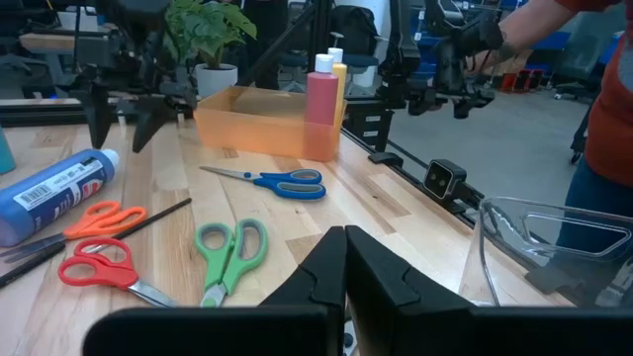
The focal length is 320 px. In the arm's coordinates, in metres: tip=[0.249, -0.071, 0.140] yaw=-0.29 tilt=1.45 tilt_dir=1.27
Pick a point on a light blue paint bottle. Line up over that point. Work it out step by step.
Light blue paint bottle: at (36, 201)
Going straight down, the gripper lands: below the image
Gap right in the image ≈ -0.284 m
Gap up in the image ≈ 0.181 m
Image right, in the arm's axes = (cos(yaw), sin(yaw)) = (cos(-0.29), sin(-0.29)) = (0.958, -0.286)
Image up, in the arm's axes = (-sin(yaw), cos(yaw)) = (0.286, 0.958)
Move = gap right × image right + gap up × image up = -0.284 × (0.958, -0.286) + 0.181 × (0.286, 0.958) = (-0.220, 0.255) m
Goal = tip + move = (0.249, -0.071) + (-0.220, 0.255) = (0.029, 0.184) m
Distance to move = √((-0.220)² + 0.255²) = 0.337 m
Lined up before moving (within 0.02 m)? 0.337 ≥ 0.02, so no
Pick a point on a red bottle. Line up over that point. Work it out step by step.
Red bottle: at (321, 79)
Going straight down, the gripper lands: below the image
Gap right in the image ≈ -0.005 m
Gap up in the image ≈ 0.411 m
Image right, in the arm's axes = (cos(yaw), sin(yaw)) = (cos(-0.29), sin(-0.29)) = (0.958, -0.286)
Image up, in the arm's axes = (-sin(yaw), cos(yaw)) = (0.286, 0.958)
Move = gap right × image right + gap up × image up = -0.005 × (0.958, -0.286) + 0.411 × (0.286, 0.958) = (0.113, 0.395) m
Goal = tip + move = (0.249, -0.071) + (0.113, 0.395) = (0.362, 0.324) m
Distance to move = √(0.113² + 0.395²) = 0.411 m
Lined up before moving (within 0.02 m)? 0.411 ≥ 0.02, so no
